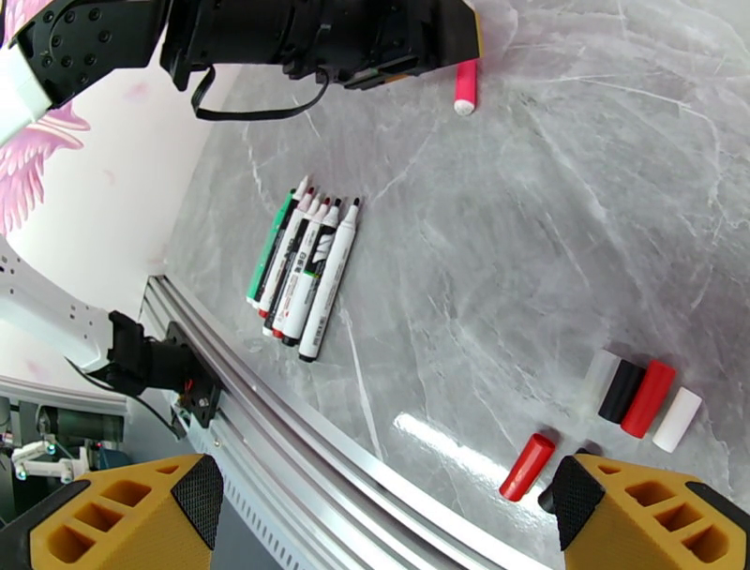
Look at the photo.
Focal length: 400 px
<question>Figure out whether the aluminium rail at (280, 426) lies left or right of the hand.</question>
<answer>left</answer>
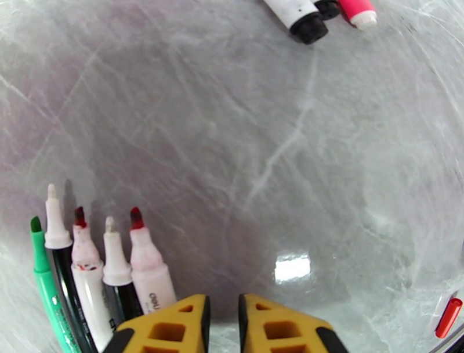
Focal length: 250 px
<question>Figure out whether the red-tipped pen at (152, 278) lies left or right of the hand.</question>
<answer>left</answer>
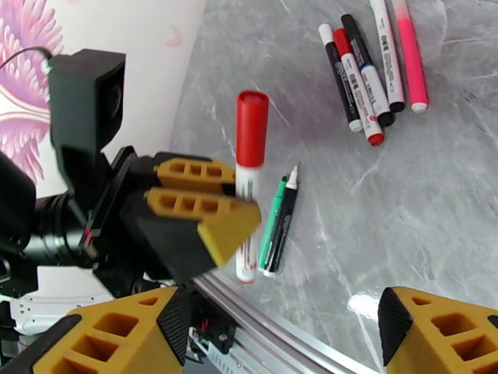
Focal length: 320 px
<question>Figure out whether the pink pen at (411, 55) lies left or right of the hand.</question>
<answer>right</answer>
